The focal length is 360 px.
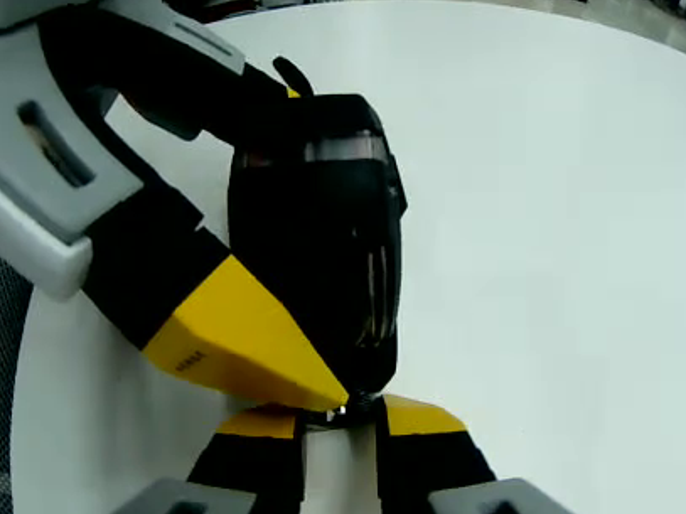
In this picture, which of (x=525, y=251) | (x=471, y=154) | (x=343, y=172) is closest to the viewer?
(x=343, y=172)

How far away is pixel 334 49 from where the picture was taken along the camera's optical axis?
0.943ft

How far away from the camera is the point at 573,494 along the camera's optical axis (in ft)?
0.32

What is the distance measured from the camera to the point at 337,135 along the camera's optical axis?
0.08m

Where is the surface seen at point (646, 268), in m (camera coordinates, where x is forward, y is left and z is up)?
(0.151, -0.176, -0.011)

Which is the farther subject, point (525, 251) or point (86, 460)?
point (525, 251)

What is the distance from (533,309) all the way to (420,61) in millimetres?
234

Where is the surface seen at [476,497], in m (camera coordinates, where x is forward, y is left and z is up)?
(0.056, -0.027, -0.049)

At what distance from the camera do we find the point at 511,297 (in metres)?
0.15

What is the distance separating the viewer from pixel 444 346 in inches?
5.48

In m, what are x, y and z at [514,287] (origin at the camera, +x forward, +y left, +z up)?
(0.152, -0.080, -0.015)

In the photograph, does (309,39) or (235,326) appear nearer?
(235,326)

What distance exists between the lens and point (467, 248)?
16.5 centimetres

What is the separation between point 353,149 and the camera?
0.08 meters

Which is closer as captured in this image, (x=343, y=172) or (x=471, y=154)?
(x=343, y=172)

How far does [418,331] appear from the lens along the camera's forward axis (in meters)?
0.14

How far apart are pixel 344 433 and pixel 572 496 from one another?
0.10 metres

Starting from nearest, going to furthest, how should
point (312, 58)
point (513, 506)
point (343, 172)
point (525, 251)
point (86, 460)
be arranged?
point (513, 506), point (343, 172), point (86, 460), point (525, 251), point (312, 58)

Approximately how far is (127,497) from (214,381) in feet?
0.33

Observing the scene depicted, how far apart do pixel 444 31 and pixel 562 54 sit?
14.4 centimetres

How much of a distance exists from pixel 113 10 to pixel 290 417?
0.14 meters

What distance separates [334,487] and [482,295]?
102 mm

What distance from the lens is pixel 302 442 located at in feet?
0.30
